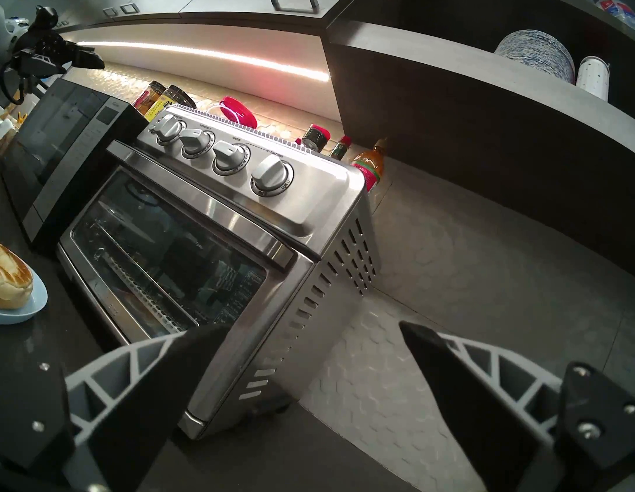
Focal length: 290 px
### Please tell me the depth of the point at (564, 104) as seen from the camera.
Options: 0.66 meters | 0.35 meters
0.35 meters

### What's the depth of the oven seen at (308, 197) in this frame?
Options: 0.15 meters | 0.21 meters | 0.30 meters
0.30 meters

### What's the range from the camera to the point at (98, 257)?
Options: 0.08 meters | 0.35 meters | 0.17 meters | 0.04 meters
0.35 meters

